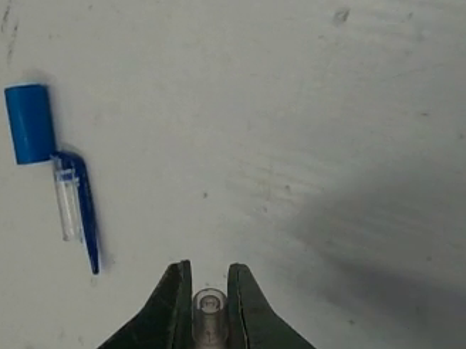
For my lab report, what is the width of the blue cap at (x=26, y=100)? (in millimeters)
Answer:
~16 millimeters.
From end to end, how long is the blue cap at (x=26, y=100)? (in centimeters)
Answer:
~3.1 centimeters.
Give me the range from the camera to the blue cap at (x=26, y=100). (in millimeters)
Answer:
~215 millimeters.
